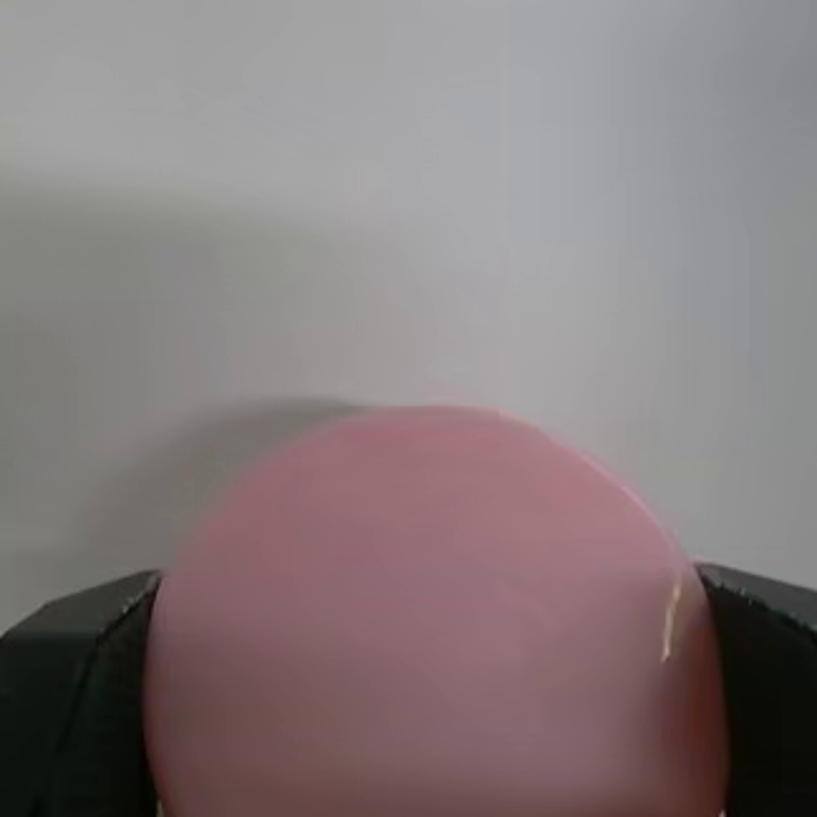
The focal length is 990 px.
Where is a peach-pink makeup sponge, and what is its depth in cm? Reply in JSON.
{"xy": [434, 704], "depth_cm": 8.4}
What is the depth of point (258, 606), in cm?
8.7
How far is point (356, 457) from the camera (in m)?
0.093
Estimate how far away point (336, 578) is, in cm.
8.8
